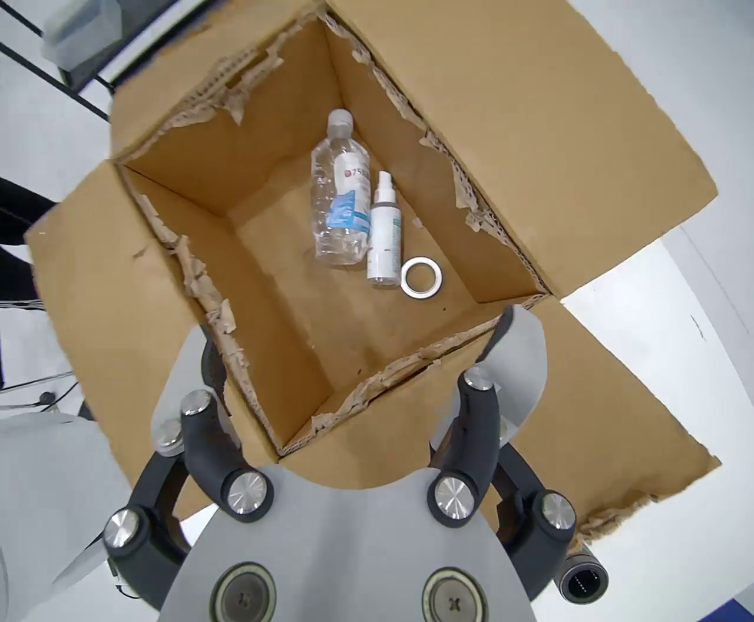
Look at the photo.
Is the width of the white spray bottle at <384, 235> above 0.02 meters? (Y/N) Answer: Y
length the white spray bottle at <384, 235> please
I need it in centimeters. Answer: Around 14.0 centimeters
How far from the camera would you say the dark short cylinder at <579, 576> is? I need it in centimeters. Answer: Around 26.5 centimeters
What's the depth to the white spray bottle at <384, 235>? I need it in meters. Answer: Around 0.325 meters
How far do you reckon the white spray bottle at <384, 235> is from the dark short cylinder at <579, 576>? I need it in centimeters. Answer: Around 42.5 centimeters
